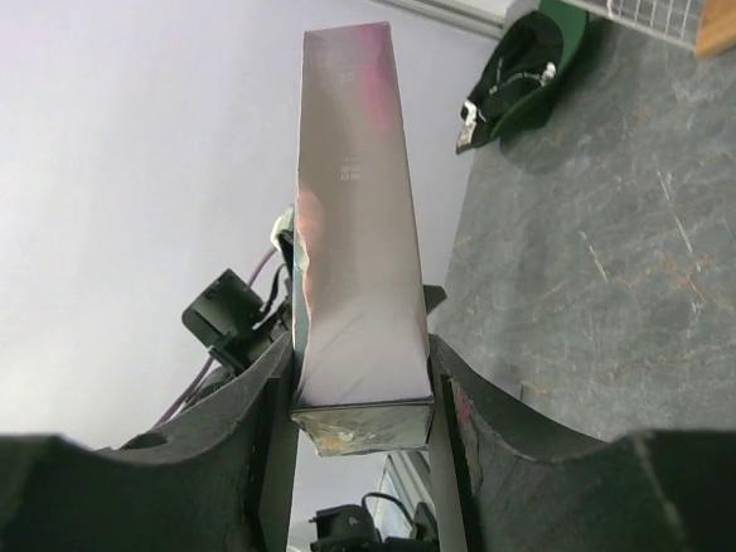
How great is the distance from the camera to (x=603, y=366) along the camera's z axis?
1.247 feet

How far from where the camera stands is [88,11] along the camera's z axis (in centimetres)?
74.8

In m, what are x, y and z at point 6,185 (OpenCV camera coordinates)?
(-0.555, -0.139, 0.751)

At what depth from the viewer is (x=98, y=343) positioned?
0.791 meters

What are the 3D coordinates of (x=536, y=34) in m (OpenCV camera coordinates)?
(0.204, -0.292, 0.588)

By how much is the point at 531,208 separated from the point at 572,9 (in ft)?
0.666

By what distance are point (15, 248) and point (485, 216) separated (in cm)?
71.6

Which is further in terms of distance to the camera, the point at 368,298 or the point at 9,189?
the point at 9,189

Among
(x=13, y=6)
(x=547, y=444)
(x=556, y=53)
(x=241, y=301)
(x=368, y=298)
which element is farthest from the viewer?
(x=13, y=6)

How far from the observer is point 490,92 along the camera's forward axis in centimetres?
62.2

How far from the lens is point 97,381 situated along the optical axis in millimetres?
795

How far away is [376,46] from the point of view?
191mm

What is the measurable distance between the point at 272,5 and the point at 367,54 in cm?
71.3

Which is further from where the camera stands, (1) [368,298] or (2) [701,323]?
(2) [701,323]

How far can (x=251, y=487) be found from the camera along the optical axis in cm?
7.4

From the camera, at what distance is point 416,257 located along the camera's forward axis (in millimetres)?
133

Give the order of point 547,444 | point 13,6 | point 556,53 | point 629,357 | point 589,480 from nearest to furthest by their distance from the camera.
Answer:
point 589,480
point 547,444
point 629,357
point 556,53
point 13,6

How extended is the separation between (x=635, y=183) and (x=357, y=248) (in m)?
0.336

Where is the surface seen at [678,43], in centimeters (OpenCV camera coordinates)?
(21.7, -16.2, 33.7)

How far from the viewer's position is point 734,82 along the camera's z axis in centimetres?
31.3

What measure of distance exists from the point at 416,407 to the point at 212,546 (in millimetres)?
60

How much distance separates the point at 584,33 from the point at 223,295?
0.423 metres

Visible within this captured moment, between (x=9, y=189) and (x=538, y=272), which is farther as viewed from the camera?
(x=9, y=189)
